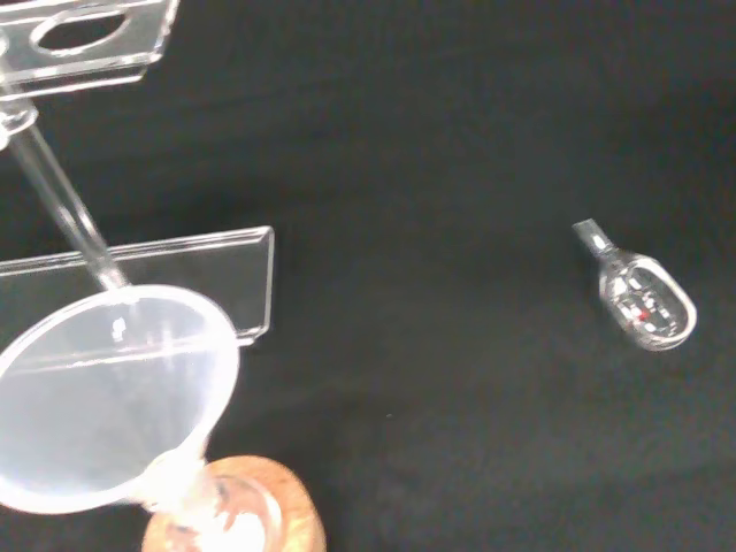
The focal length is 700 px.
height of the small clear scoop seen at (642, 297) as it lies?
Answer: 1.0 in
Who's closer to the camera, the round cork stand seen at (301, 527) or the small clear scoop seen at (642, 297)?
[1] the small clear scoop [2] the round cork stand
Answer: 2
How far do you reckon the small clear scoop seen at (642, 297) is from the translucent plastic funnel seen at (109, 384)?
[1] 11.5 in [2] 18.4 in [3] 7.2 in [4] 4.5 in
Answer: 1
